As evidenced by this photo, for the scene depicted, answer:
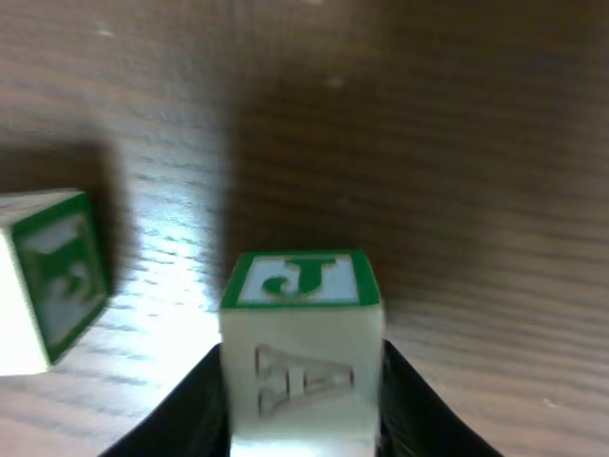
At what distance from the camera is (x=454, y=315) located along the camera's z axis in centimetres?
10.7

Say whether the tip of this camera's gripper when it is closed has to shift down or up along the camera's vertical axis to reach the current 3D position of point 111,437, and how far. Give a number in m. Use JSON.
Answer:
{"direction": "down", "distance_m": 0.026}

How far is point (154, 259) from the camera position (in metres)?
0.101

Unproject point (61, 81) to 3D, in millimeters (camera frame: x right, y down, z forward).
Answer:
(-53, -32, 88)

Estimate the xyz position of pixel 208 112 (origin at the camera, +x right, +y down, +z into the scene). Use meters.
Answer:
(-0.021, -0.026, 0.091)

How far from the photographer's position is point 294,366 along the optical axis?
78 mm

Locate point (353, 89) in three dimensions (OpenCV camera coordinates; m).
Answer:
(0.011, -0.030, 0.090)

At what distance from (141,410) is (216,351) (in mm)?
48

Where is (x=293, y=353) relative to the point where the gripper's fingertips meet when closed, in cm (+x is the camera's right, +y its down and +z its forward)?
(0.0, -1.1, -1.8)

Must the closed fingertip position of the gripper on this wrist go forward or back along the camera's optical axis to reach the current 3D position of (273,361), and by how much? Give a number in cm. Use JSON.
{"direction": "back", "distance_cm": 1.7}

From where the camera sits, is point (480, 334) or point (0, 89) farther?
point (480, 334)

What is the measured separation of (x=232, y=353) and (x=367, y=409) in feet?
0.093

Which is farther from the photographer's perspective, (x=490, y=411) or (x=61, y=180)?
(x=490, y=411)

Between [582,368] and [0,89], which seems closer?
[0,89]

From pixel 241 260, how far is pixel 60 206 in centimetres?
4.0

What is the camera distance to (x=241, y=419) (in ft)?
0.262

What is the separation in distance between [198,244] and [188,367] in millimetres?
36

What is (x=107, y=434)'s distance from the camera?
11.7 cm

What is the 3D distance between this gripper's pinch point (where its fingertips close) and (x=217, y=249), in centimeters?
3.5

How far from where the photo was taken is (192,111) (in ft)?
0.298

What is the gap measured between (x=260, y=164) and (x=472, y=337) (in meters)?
0.071

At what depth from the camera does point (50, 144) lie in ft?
0.303

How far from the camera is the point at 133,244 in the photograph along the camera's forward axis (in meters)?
0.100

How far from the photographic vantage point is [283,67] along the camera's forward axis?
0.290 ft
